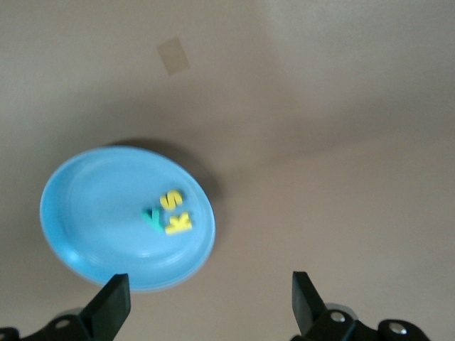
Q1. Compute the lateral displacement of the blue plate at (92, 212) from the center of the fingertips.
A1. 6.2 in left.

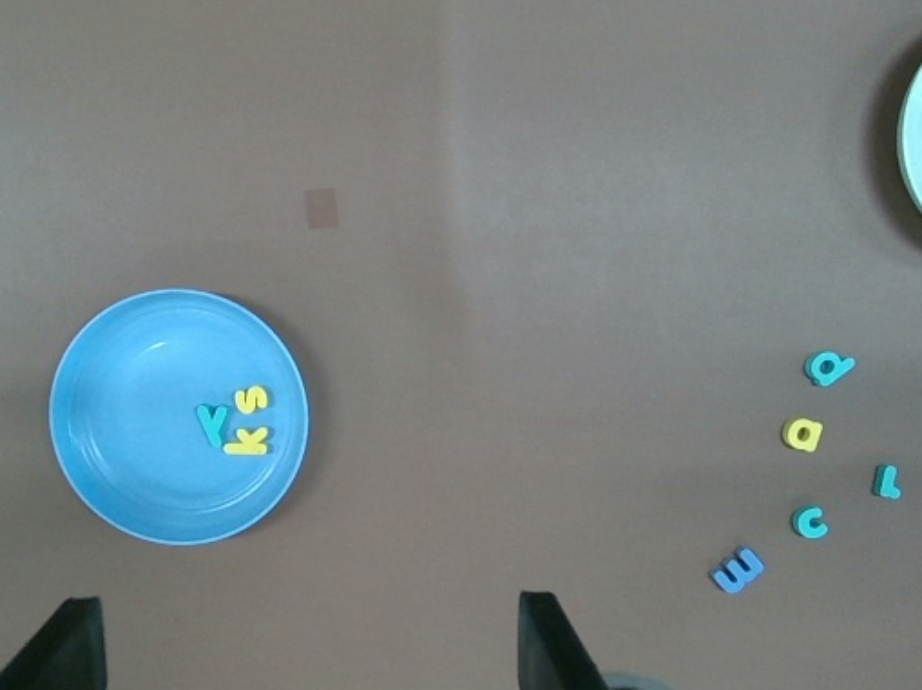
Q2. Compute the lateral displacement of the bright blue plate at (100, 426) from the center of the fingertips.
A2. 7.7 in left.

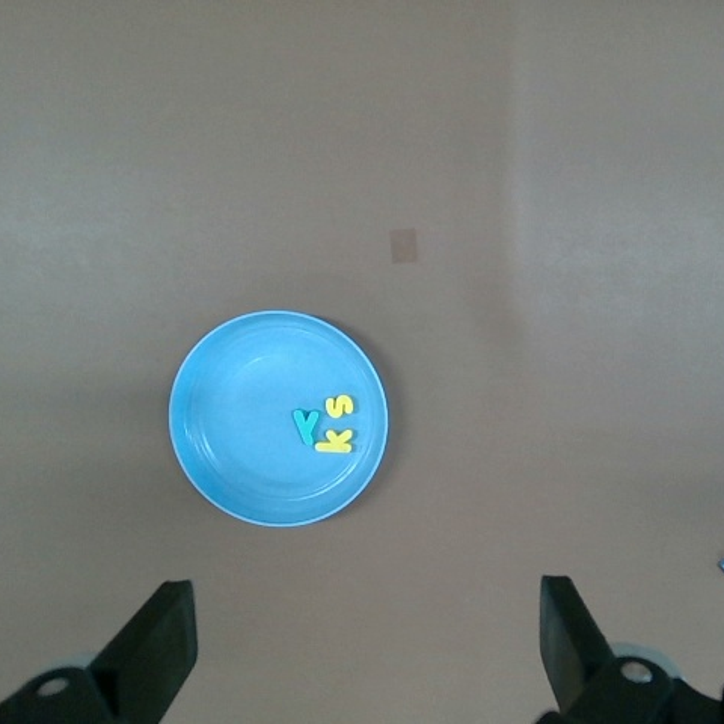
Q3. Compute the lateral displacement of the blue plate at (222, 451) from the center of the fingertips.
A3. 6.5 in left.

